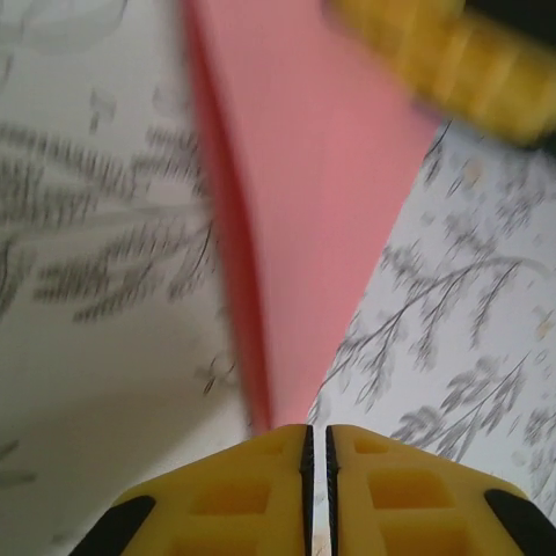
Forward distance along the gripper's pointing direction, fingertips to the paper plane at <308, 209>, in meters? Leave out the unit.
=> 0.043
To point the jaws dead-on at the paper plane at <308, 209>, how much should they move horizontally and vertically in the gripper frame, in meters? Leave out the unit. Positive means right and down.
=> (-0.003, -0.037)
